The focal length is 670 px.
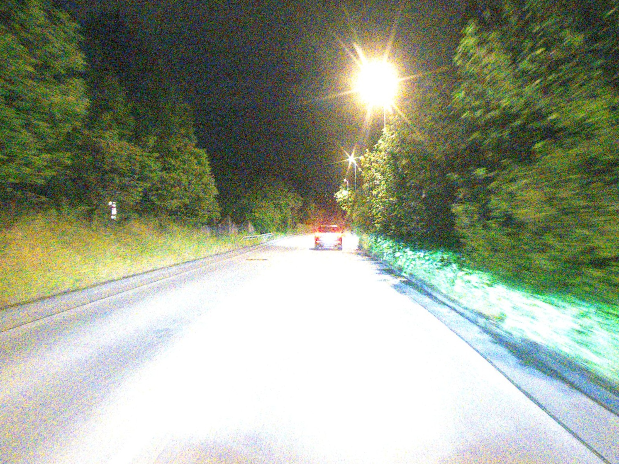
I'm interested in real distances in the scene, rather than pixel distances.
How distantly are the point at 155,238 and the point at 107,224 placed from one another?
237 inches

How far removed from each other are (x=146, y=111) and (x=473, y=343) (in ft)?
70.5

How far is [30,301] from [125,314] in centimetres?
171

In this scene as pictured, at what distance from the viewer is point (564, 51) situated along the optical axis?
9.95m

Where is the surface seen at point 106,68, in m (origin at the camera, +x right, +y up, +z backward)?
(-8.35, 6.42, -28.01)

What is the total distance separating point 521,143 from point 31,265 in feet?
32.9

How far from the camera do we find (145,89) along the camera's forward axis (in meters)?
27.5

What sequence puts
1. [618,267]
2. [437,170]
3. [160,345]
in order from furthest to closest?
1. [437,170]
2. [160,345]
3. [618,267]

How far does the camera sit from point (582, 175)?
757cm

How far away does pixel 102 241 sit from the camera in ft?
68.9

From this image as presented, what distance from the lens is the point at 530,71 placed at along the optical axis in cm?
1134

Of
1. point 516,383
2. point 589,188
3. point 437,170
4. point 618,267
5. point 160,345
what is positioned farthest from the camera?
point 437,170

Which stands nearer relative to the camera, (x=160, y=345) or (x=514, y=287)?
(x=514, y=287)

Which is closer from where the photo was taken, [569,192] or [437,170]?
[569,192]

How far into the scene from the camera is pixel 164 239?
28808mm

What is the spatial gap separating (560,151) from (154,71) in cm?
2304

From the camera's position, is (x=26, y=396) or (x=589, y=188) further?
(x=589, y=188)

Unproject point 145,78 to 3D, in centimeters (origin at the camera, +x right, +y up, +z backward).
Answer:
(-674, 606, -2794)

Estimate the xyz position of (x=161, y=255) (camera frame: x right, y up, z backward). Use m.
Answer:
(-4.80, -0.73, -22.07)

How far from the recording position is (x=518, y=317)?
7.67 metres

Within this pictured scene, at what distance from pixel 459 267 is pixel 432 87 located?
648cm

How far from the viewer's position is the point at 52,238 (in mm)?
18118

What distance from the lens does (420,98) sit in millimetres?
17620
